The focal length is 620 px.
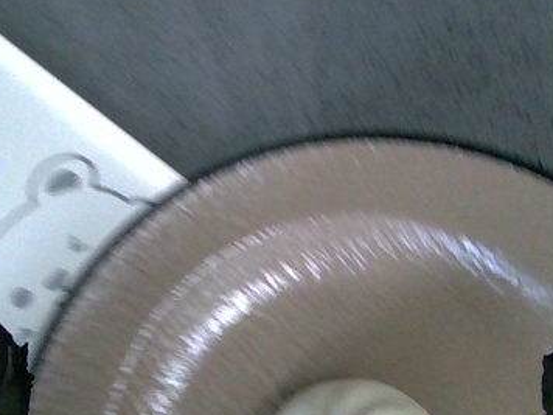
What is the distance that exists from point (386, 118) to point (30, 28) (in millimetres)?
216

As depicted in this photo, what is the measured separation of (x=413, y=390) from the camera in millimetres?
199

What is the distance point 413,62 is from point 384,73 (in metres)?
0.015

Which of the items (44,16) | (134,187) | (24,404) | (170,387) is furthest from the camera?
(44,16)

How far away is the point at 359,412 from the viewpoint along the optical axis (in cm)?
18.9

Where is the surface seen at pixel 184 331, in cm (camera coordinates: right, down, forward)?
(-3.1, 4.2, 20.5)

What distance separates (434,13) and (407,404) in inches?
7.81

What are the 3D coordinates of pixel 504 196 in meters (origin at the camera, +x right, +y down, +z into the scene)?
(0.070, -0.003, 0.198)

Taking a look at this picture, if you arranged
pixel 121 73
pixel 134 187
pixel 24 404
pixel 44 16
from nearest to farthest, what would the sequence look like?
pixel 24 404 < pixel 134 187 < pixel 121 73 < pixel 44 16

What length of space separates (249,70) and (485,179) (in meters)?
0.148

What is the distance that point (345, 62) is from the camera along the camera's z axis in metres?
0.304

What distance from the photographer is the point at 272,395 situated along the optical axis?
201mm

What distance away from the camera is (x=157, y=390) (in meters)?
0.198

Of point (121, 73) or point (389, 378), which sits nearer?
point (389, 378)

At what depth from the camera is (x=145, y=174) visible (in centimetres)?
29.1

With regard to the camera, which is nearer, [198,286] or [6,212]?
[198,286]

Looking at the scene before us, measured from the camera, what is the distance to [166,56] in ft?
1.066

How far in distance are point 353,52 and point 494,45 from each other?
6.3 cm

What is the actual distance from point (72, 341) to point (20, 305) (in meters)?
0.088

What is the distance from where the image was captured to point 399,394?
0.647ft

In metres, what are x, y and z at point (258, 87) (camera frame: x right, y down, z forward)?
(-0.009, -0.057, 0.303)

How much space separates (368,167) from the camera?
0.209 meters
